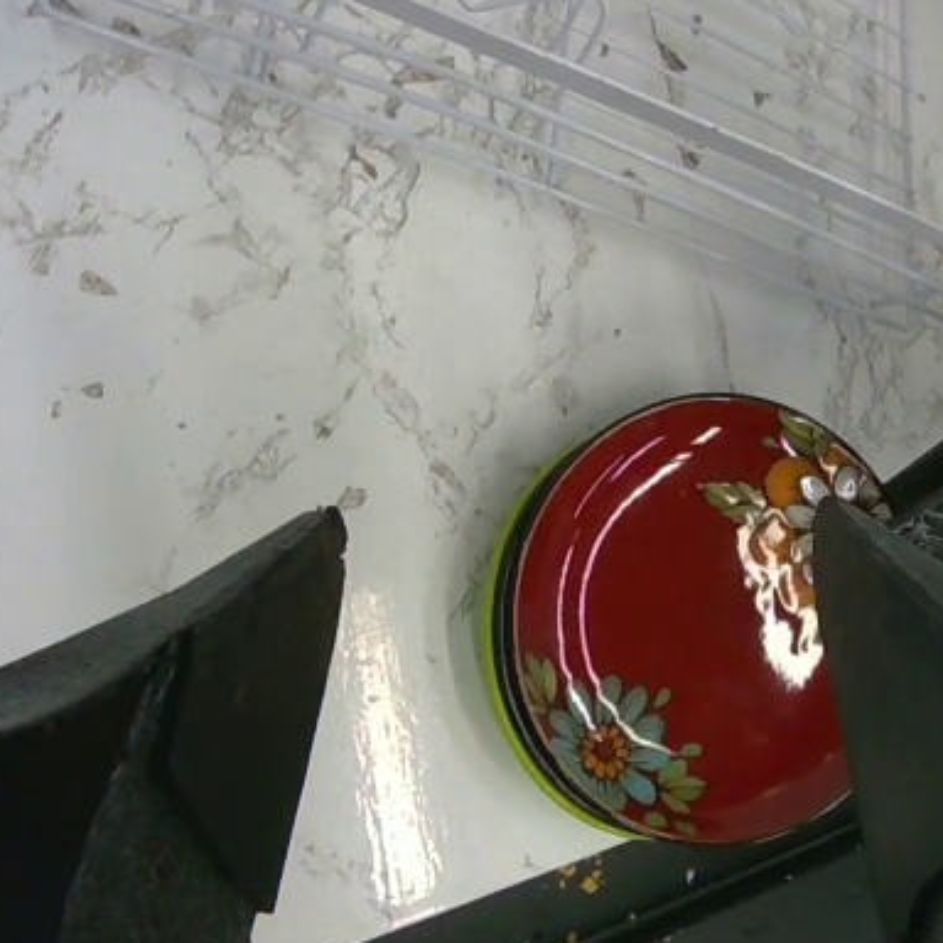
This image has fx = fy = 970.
**Question:** Which is closer to the hand's fingertips, the dish rack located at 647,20 or the red bowl located at 674,688?
**Answer:** the red bowl

